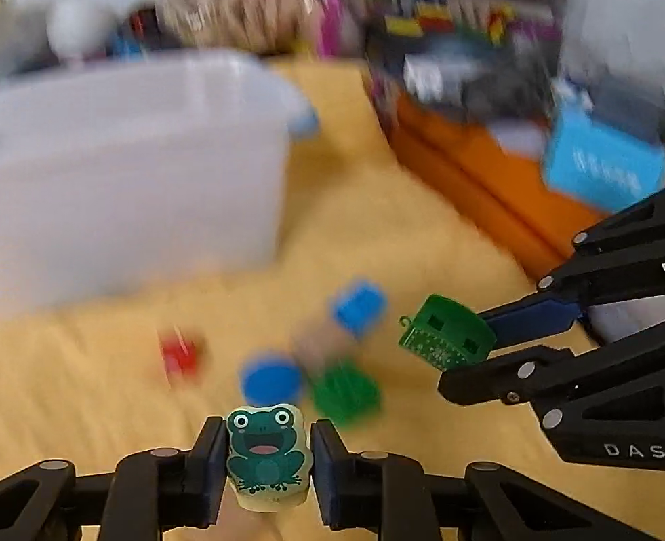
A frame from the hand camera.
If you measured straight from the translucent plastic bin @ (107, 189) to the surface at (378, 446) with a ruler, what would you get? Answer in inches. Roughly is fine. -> 9 inches
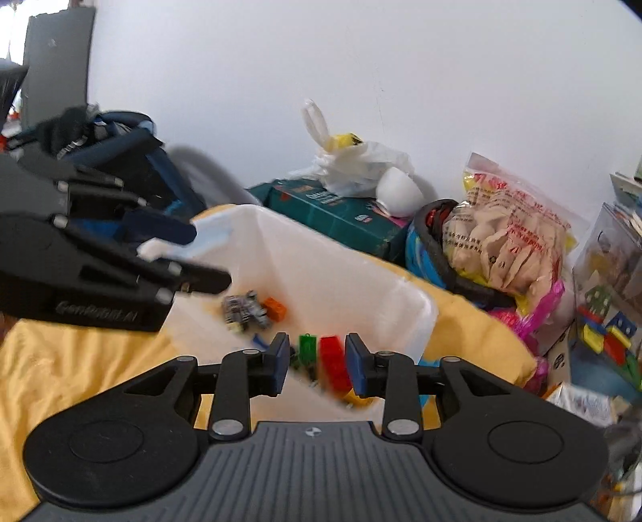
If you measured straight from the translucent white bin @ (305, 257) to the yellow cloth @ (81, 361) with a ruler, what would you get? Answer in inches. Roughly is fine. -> 12 inches
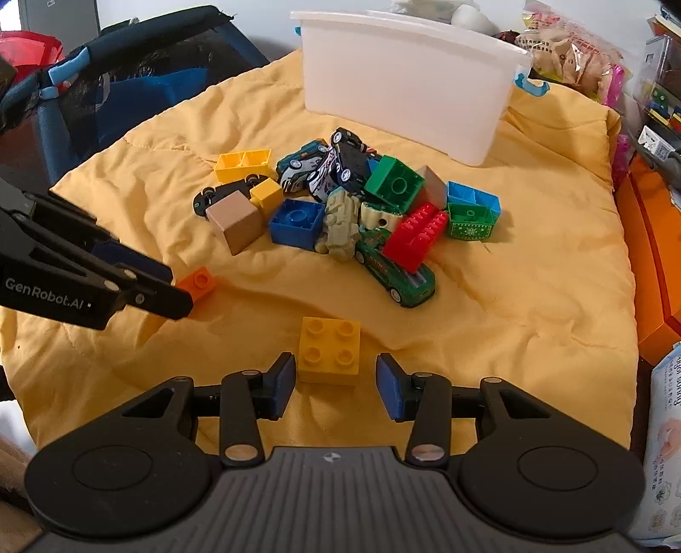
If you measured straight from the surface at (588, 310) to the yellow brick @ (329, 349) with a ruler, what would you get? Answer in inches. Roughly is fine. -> 8 inches
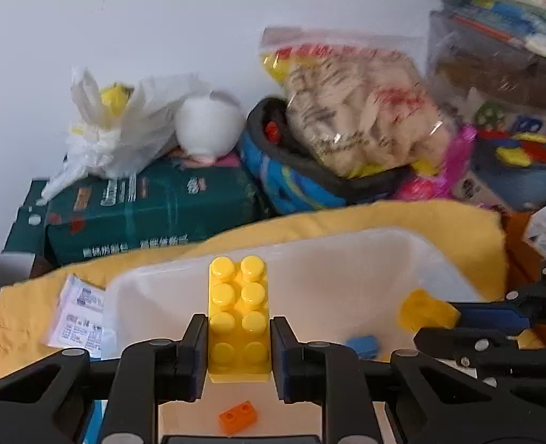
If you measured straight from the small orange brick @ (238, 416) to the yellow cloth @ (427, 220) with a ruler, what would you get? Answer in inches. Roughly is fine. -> 12 inches
